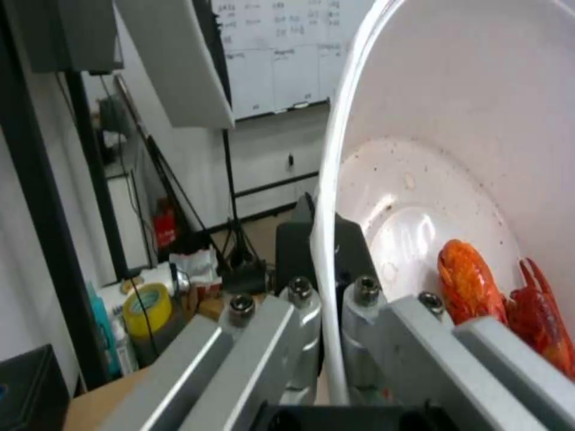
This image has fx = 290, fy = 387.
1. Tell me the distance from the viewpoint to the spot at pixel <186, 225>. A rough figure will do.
~251 cm
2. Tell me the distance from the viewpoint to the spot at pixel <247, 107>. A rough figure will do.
~254 cm
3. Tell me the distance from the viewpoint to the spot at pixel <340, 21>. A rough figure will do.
~275 cm
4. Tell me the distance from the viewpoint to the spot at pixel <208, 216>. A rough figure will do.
~284 cm
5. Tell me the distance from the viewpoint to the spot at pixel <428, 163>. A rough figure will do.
~23 cm
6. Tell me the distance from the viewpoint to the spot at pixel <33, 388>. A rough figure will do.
~47 cm
